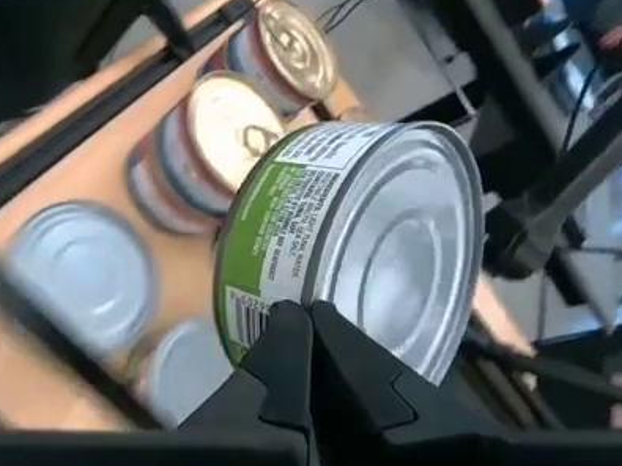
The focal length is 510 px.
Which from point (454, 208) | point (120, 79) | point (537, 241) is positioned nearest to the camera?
point (454, 208)

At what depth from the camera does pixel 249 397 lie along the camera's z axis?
65 millimetres

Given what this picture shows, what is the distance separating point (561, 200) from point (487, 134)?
0.398 m

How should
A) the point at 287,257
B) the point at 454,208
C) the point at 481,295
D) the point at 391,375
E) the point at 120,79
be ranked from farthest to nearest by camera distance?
the point at 481,295, the point at 120,79, the point at 454,208, the point at 287,257, the point at 391,375

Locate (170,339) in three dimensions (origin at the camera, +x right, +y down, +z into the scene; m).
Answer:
(-0.081, 0.062, 0.288)

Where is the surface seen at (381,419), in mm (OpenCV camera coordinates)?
(8, 23, 62)

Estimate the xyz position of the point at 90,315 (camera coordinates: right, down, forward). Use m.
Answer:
(-0.115, 0.043, 0.255)

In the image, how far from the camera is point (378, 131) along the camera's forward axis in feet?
0.398

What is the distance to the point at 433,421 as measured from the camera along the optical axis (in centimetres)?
6.2

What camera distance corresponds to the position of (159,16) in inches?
17.03

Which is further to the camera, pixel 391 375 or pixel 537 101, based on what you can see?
pixel 537 101

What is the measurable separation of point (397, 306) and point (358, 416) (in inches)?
3.04

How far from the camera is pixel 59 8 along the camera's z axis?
789 millimetres

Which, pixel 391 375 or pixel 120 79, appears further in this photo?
pixel 120 79

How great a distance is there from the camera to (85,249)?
0.265 metres

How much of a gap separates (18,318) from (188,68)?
25.8cm

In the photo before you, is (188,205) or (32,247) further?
(188,205)

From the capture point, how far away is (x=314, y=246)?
0.351 ft

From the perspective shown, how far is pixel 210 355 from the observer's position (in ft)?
1.009

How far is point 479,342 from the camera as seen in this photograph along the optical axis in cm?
68.9

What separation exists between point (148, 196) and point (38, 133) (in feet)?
0.314

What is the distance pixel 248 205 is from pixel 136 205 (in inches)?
9.31

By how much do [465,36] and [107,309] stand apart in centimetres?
76.1
